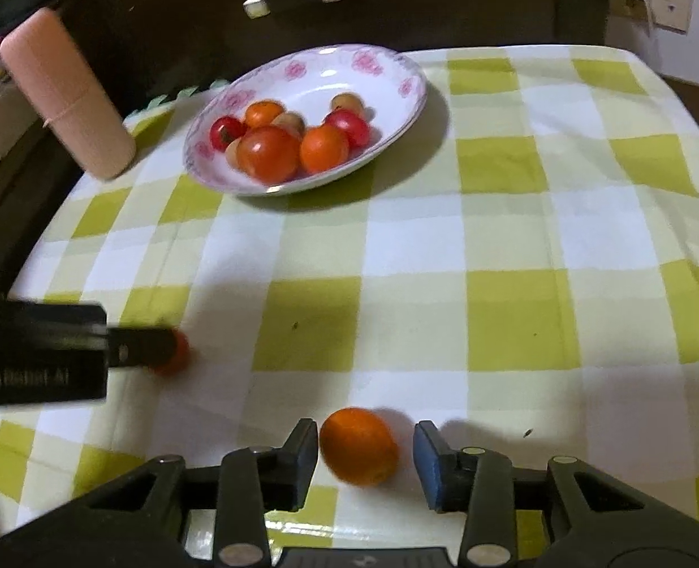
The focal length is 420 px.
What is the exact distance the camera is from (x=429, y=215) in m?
0.248

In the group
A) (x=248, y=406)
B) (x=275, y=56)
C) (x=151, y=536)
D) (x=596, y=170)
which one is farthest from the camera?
(x=275, y=56)

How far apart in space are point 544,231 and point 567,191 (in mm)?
38

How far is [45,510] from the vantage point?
0.623ft

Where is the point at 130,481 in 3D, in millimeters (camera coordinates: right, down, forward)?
(-46, 39, 72)

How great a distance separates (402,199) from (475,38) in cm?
20.8

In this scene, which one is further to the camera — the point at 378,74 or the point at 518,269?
the point at 378,74

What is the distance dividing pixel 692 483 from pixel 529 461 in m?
0.085

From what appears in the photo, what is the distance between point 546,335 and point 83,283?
32.9 cm

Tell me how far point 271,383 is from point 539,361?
13.5cm

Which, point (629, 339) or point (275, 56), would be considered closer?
point (629, 339)

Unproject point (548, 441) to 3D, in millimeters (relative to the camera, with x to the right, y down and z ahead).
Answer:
(89, 68, 162)

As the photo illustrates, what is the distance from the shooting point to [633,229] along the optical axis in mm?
203

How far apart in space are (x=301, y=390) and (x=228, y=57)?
0.366 meters

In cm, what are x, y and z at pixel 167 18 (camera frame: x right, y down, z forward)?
(-19.1, -28.6, 35.1)

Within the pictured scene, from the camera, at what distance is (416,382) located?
0.639ft

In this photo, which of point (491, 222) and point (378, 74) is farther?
point (378, 74)

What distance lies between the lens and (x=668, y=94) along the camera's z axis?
0.827 ft

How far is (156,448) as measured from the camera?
0.670 feet

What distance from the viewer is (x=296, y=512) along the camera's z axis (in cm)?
17.1

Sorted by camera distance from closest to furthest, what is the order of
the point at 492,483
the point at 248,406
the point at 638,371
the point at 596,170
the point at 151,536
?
the point at 151,536, the point at 492,483, the point at 638,371, the point at 248,406, the point at 596,170

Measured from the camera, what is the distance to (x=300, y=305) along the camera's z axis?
236 mm

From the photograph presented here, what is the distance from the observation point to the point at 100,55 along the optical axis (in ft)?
1.273
